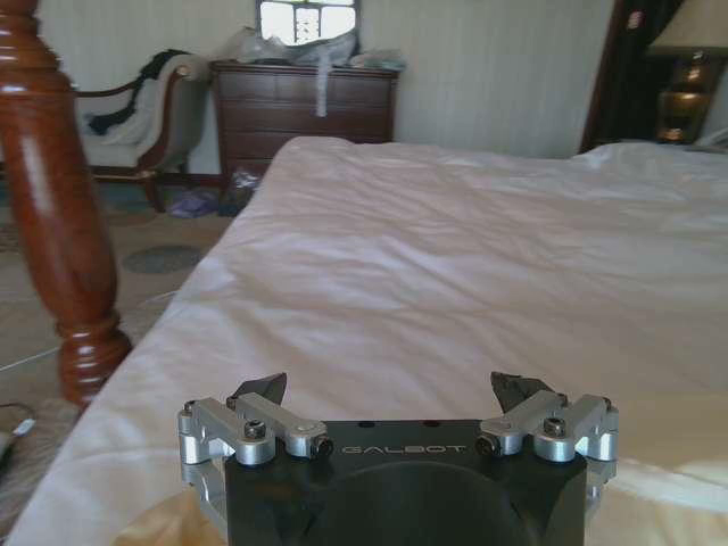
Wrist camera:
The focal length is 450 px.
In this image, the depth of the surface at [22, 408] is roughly 1.19m.
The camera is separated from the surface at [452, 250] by 0.64m.
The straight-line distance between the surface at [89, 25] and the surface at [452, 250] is 3.55m.
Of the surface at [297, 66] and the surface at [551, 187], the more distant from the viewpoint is the surface at [297, 66].
